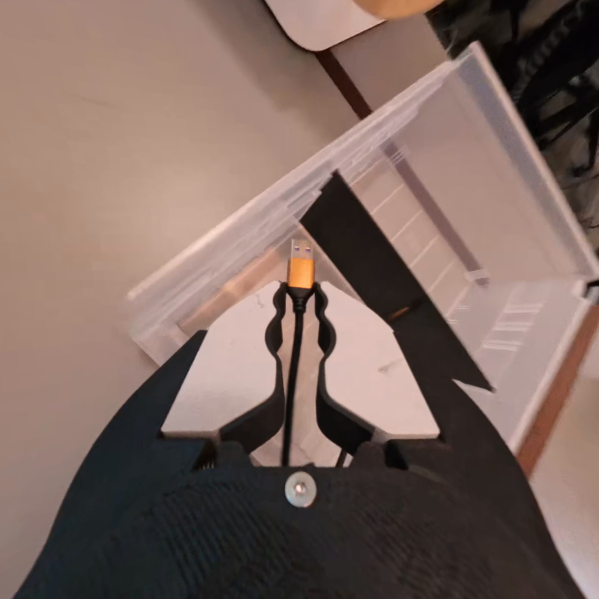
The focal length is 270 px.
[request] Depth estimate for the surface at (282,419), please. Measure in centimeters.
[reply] Around 7.7 centimeters.
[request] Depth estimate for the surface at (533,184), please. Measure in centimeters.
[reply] Around 21.5 centimeters.
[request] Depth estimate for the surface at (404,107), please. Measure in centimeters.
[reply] Around 17.9 centimeters.
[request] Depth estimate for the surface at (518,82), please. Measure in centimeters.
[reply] Around 105.5 centimeters.
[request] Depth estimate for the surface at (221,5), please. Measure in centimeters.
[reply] Around 23.1 centimeters.
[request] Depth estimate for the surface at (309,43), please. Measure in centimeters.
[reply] Around 25.5 centimeters.
